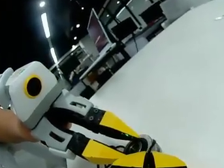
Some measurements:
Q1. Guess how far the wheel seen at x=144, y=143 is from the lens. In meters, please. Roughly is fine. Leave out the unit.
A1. 0.13

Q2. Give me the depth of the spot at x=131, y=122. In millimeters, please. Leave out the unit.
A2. 223

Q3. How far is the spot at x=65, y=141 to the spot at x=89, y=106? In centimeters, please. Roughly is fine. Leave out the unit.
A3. 6

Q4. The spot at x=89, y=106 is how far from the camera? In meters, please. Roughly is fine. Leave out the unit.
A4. 0.18

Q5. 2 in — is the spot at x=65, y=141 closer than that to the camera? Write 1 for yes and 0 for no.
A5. 0

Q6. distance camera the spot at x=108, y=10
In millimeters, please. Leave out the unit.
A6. 3966

